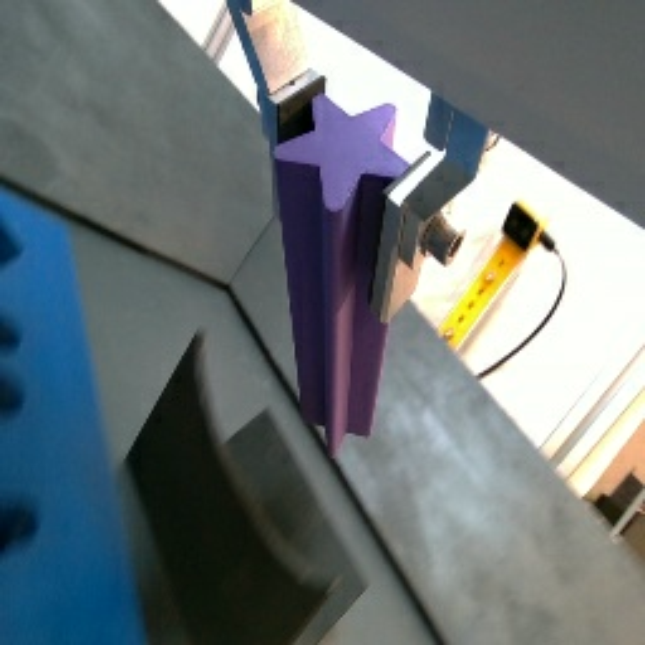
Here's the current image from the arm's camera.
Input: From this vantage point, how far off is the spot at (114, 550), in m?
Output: 0.131
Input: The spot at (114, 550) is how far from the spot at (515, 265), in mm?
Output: 532
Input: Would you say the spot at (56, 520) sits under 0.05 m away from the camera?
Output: No
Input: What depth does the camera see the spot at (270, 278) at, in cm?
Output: 52.7
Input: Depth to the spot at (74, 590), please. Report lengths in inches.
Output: 4.5
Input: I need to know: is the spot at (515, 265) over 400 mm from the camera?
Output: Yes
